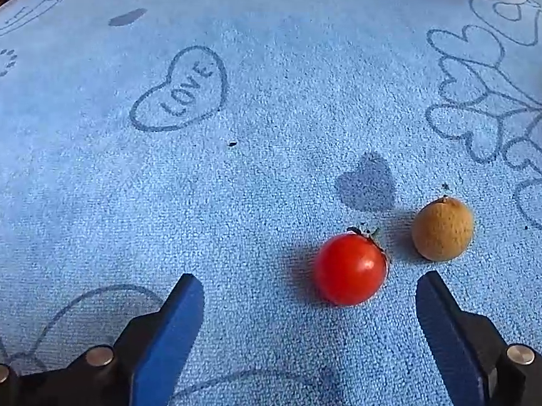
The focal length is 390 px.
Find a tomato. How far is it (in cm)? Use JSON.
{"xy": [350, 263], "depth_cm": 13.5}
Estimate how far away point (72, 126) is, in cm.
19.8
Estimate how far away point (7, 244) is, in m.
0.145
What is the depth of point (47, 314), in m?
0.127
